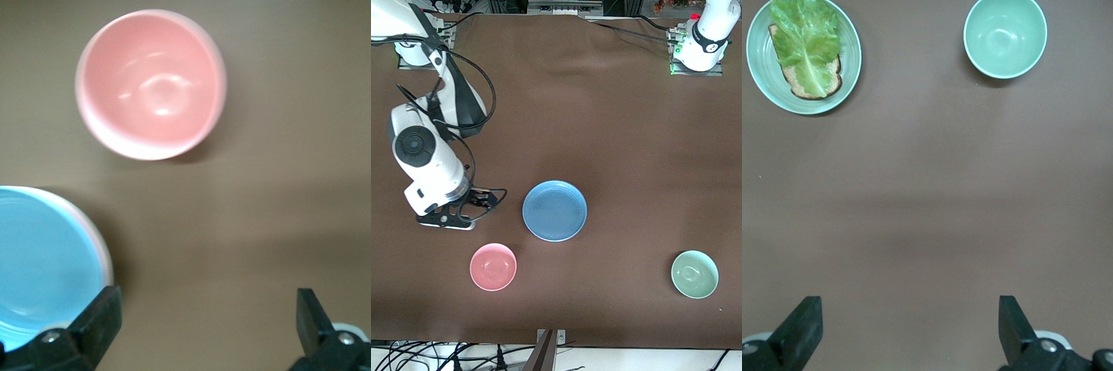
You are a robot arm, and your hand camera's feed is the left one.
> Do you know how far the fingertips are from the blue plate @ (28, 263)? Roughly is fine. Answer in a sentence.
From the end effector fingertips to the blue plate @ (28, 263) it is 28 centimeters.
